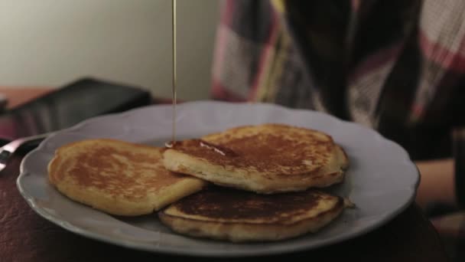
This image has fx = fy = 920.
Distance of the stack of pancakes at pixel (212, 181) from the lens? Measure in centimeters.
around 57.7 centimeters
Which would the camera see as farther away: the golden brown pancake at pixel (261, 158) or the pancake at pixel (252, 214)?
the golden brown pancake
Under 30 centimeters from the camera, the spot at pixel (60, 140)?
no
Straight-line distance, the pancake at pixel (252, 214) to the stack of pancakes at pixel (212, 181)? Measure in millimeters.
around 52 millimeters
